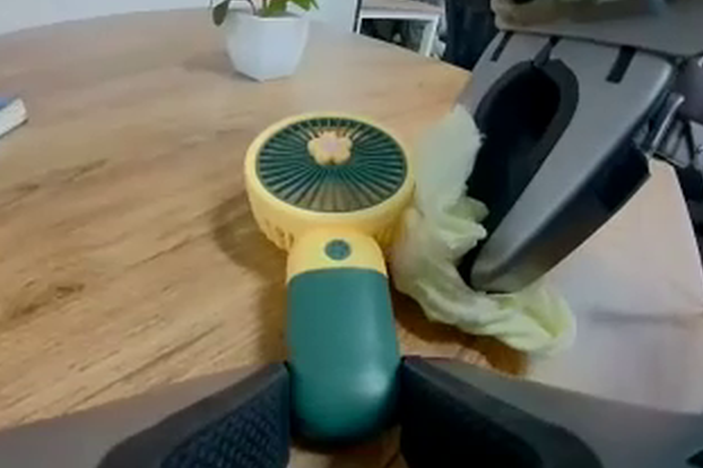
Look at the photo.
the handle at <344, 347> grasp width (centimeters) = 3.4
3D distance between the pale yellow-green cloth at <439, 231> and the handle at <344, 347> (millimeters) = 53
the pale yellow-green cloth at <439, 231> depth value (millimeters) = 122
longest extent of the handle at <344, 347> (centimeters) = 6.8
